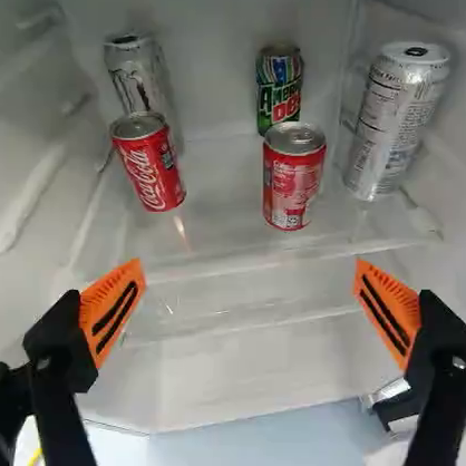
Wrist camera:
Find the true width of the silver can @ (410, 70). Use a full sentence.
Side to side, the width of the silver can @ (410, 70) is about 2.4 in.
